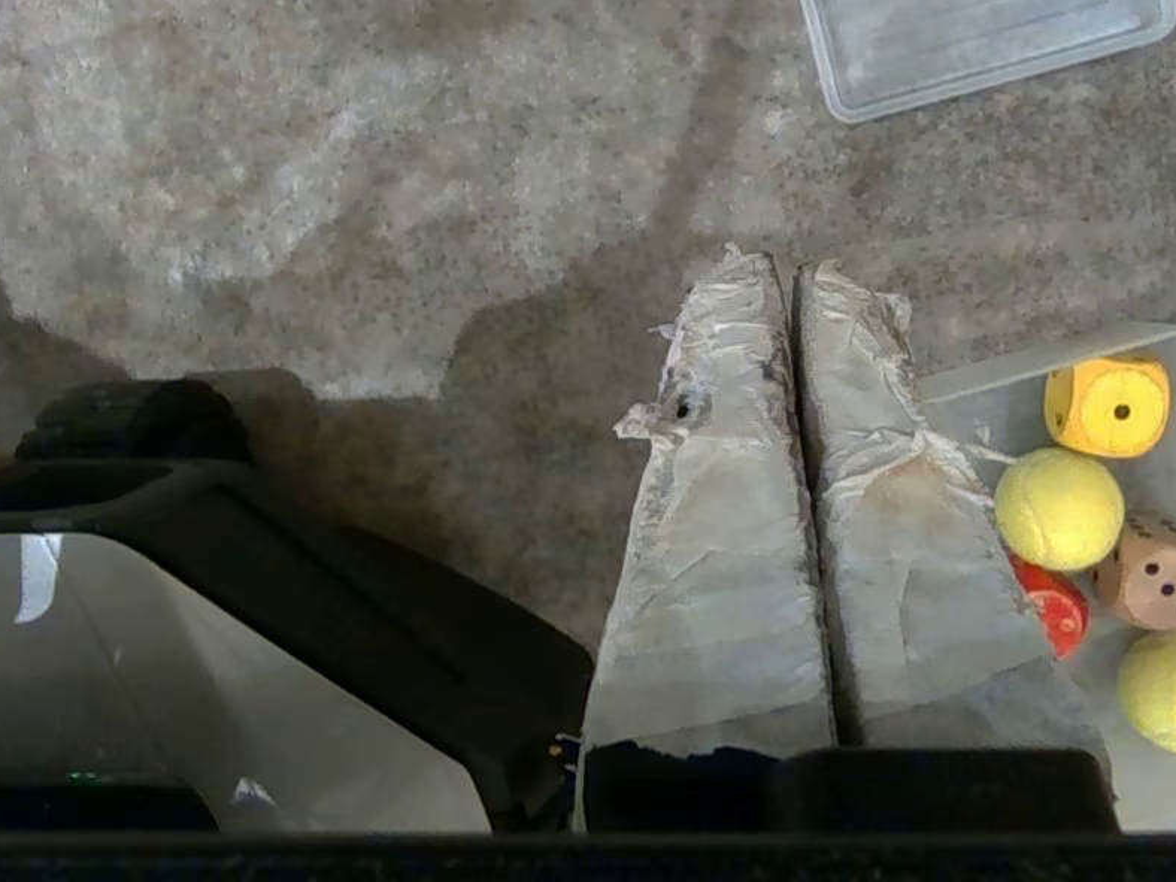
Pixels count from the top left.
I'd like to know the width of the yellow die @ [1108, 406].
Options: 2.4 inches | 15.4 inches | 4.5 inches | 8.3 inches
2.4 inches
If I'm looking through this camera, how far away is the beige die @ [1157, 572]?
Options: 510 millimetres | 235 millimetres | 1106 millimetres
510 millimetres
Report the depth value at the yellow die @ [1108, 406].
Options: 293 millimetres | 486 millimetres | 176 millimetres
486 millimetres
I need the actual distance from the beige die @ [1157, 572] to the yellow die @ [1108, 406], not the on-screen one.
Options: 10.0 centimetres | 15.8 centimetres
10.0 centimetres
